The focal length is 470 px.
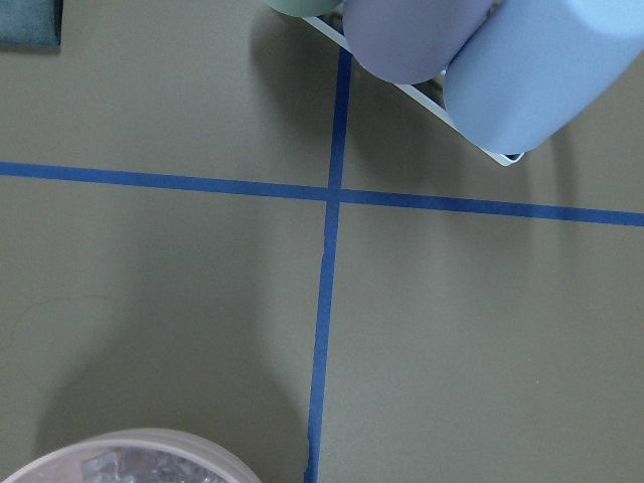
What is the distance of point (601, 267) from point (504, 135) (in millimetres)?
158

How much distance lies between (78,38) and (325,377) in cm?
31.7

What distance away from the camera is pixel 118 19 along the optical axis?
13.90 inches

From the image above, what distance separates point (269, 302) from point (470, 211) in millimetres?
167

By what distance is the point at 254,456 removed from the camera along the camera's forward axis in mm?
345

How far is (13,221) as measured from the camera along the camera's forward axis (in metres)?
0.35

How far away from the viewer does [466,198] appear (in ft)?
1.16

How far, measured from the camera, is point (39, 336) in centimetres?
34.5

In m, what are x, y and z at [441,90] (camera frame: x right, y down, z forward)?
(0.088, -0.112, 0.348)

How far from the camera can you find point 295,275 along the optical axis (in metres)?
0.35

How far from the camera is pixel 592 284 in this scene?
1.159ft

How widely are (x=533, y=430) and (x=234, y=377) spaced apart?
0.747ft

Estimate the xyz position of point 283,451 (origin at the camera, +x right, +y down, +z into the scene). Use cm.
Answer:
(-3.0, 15.7, 34.6)

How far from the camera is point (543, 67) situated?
220 mm

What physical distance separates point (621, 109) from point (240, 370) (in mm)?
353

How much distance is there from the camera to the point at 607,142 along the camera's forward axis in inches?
14.05

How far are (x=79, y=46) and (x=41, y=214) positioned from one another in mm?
131

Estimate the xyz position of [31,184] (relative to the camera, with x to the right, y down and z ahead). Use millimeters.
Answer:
(-219, -42, 348)
